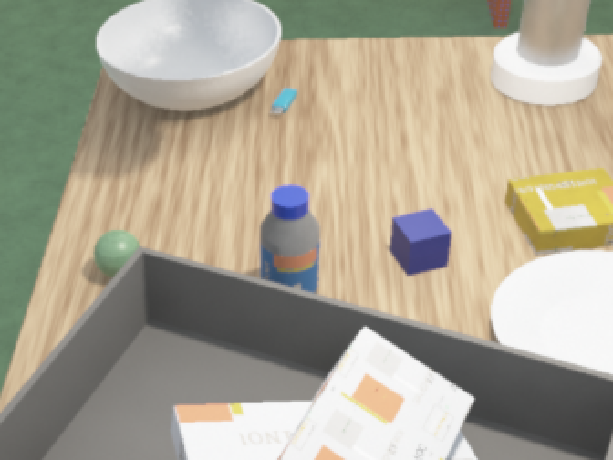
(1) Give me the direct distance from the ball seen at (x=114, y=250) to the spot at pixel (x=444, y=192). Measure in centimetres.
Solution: 32.5cm
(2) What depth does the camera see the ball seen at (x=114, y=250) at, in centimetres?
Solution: 91.7cm
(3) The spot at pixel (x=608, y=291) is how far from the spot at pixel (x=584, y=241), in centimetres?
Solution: 6.2cm
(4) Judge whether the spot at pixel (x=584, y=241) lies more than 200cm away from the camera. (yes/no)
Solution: No
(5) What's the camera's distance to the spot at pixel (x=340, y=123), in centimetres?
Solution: 114.7cm
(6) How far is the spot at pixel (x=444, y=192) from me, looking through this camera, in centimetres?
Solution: 104.9cm
